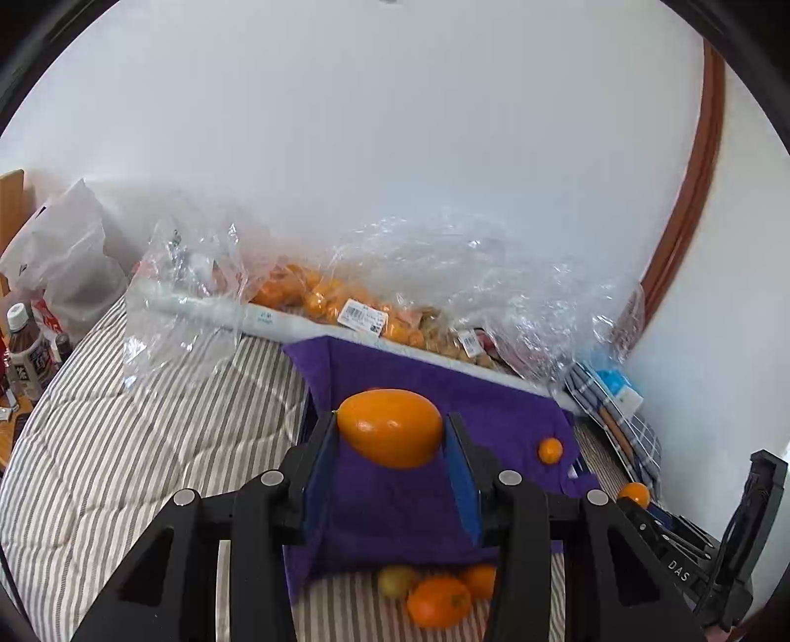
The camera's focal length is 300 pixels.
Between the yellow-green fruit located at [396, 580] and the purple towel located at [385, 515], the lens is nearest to the yellow-green fruit.
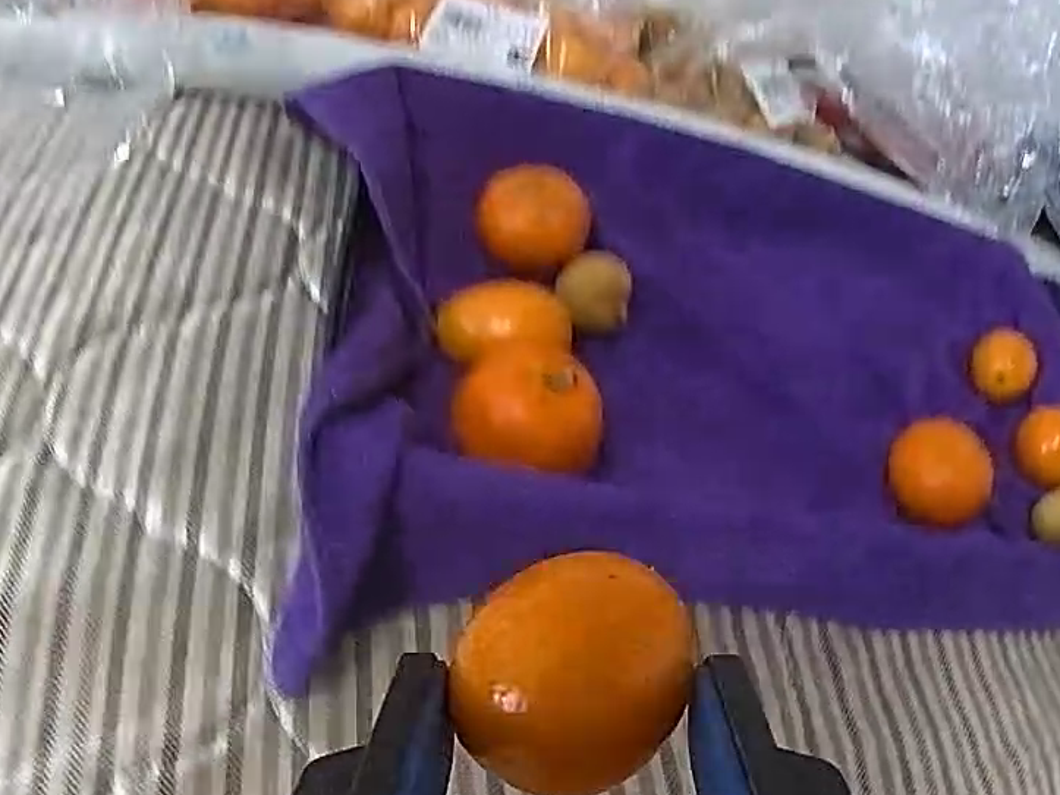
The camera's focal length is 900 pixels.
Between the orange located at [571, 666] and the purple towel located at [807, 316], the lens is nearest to the orange.
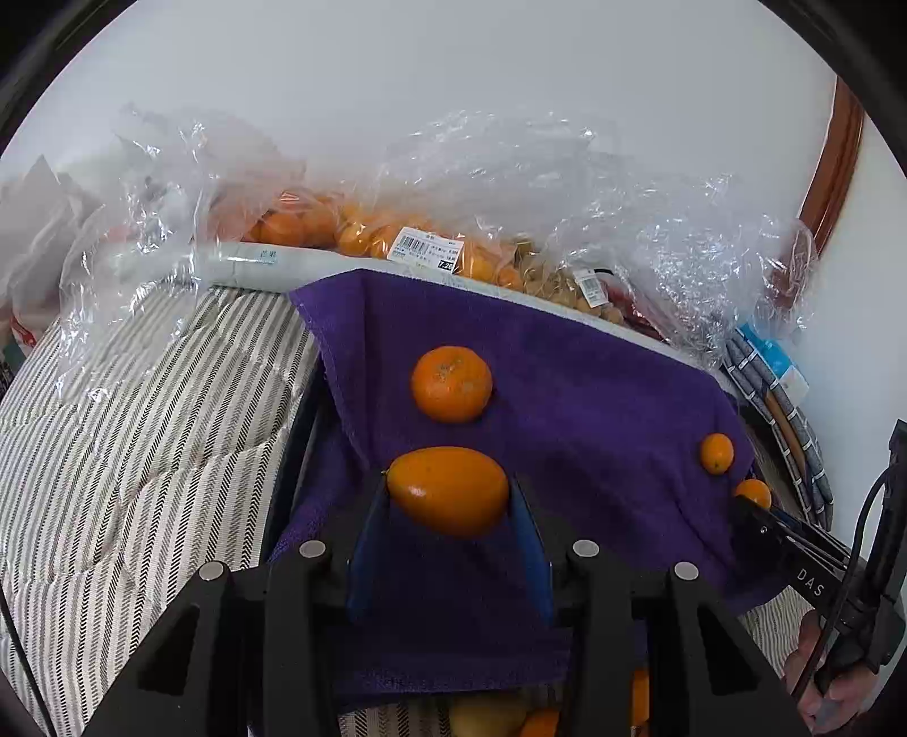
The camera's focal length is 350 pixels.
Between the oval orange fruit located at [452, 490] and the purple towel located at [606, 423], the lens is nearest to the oval orange fruit.
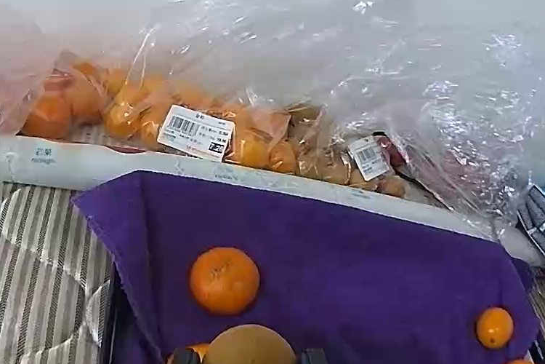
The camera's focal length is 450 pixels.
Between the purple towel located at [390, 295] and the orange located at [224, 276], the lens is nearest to the orange.
